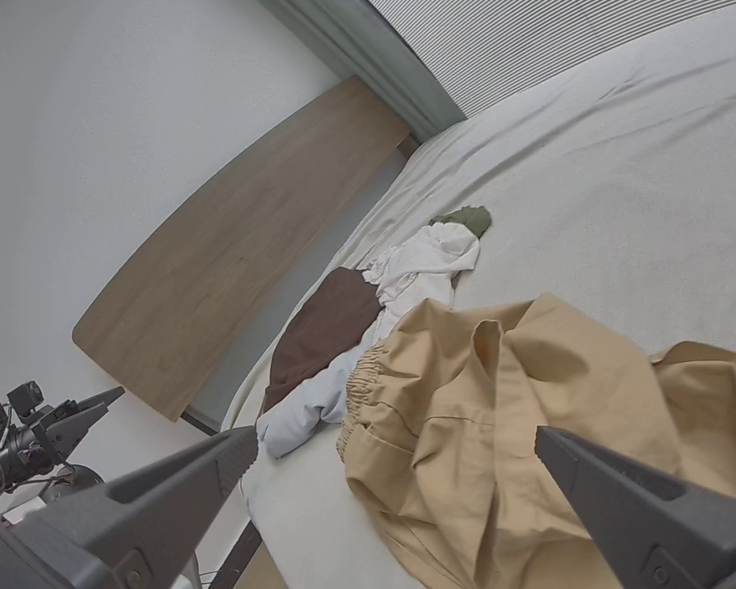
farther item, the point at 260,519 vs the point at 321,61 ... The point at 321,61
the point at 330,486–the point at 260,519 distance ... 0.170 m
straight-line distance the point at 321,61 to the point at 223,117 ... 0.615 m
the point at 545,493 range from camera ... 0.128 m
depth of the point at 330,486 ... 0.348 m
